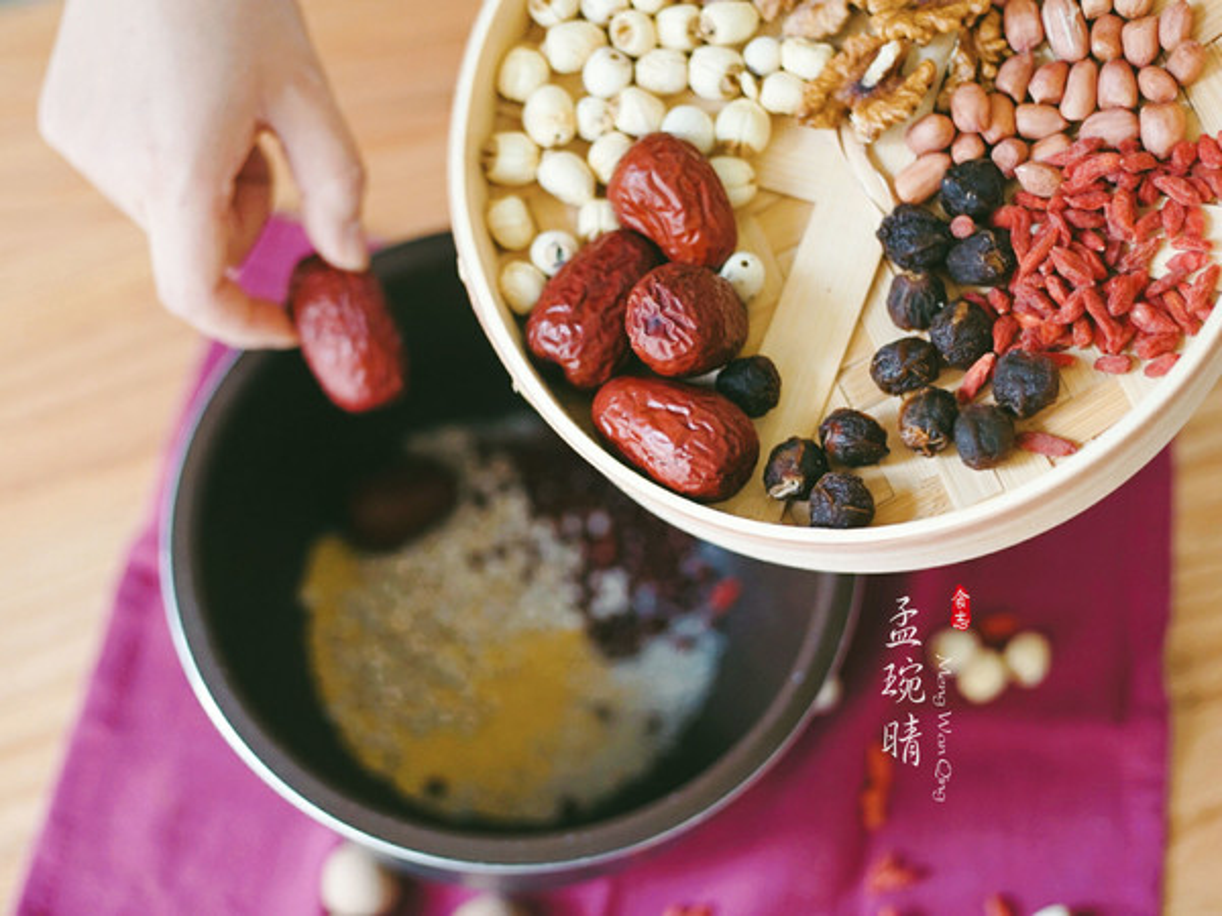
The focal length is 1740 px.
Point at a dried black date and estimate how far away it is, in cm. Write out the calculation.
Position in the image: (905, 365)
Opposite edges: (870, 375), (937, 357)
Apparent span = sqrt((937 - 870)^2 + (375 - 357)^2) = 69 px
Physical span ≈ 1.6 cm
Distance from the camera = focal length * physical span / apparent span = 1740 * 1.6 / 69 = 40.3 cm
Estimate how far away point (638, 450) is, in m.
0.39
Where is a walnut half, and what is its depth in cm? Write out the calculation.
Position in the image: (866, 88)
Opposite edges: (799, 112), (933, 64)
Apparent span = sqrt((933 - 799)^2 + (112 - 64)^2) = 142 px
Physical span ≈ 3.3 cm
Distance from the camera = focal length * physical span / apparent span = 1740 * 3.3 / 142 = 40.4 cm
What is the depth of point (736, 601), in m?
0.50
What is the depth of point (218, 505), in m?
0.46
